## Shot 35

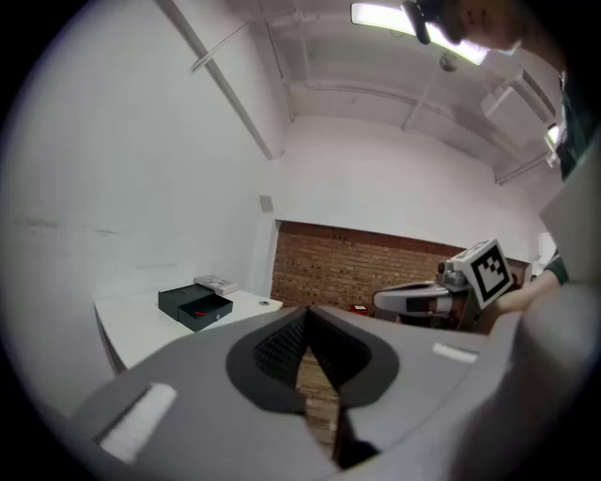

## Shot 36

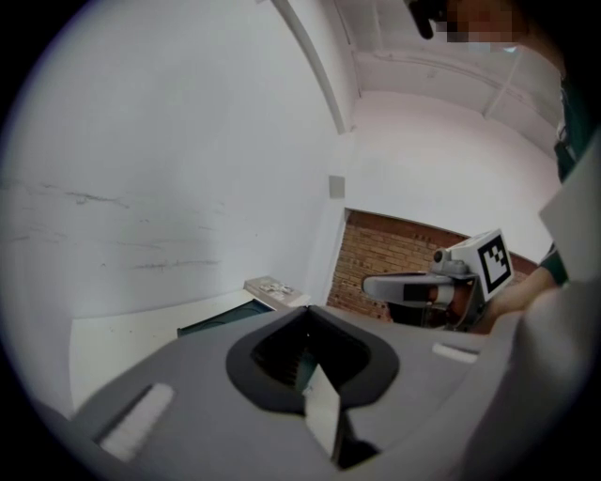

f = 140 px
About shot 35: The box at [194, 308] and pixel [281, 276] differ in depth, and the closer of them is the box at [194, 308].
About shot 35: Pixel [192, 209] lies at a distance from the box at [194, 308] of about 0.58 meters.
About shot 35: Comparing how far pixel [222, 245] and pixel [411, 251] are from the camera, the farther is pixel [411, 251].
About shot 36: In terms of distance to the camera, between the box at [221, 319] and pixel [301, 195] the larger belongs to pixel [301, 195].
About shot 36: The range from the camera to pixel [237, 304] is 0.48 meters.
